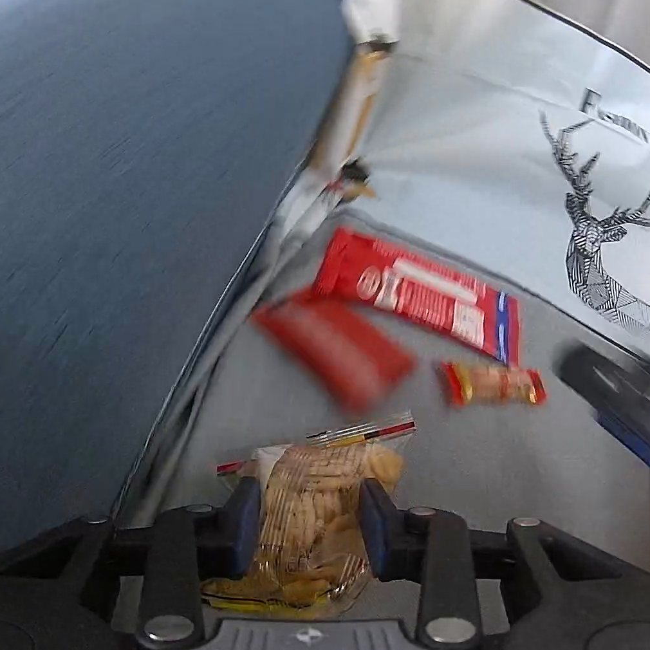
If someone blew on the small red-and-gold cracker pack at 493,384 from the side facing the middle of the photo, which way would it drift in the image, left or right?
right
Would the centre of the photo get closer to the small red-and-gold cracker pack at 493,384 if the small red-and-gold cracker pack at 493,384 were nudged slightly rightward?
no
